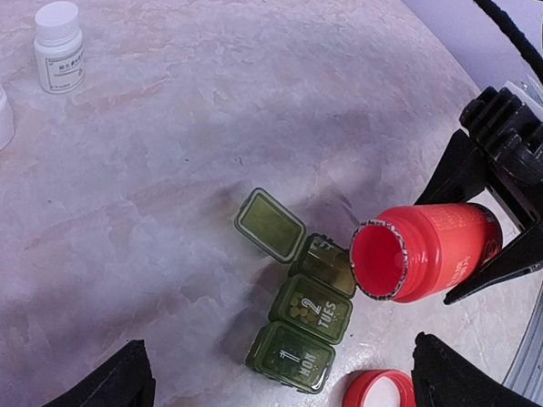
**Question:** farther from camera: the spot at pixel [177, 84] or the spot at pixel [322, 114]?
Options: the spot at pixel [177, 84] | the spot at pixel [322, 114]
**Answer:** the spot at pixel [322, 114]

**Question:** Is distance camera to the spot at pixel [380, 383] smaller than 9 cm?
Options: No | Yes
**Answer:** No

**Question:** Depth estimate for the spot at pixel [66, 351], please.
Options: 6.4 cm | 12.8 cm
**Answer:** 12.8 cm

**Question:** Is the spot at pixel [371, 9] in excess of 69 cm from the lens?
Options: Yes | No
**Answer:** No

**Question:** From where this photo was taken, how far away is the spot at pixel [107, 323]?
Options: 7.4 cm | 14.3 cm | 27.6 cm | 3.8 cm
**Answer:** 14.3 cm

